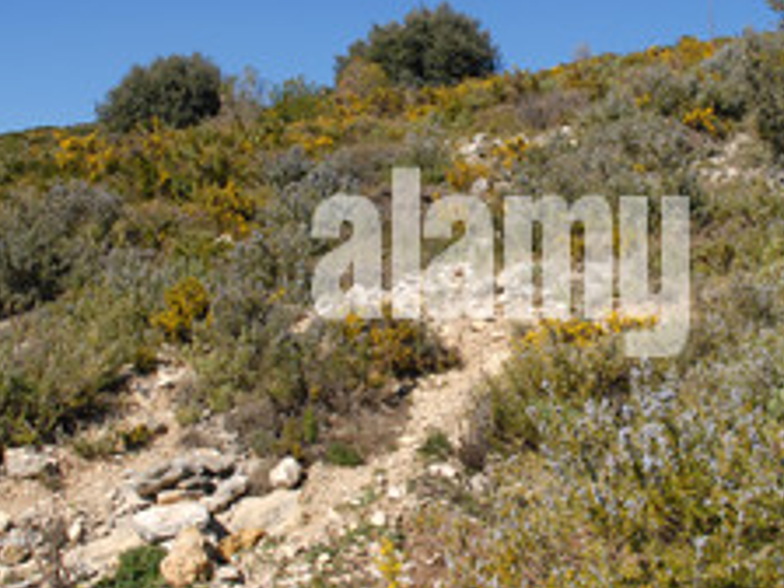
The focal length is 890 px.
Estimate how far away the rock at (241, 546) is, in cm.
614.8
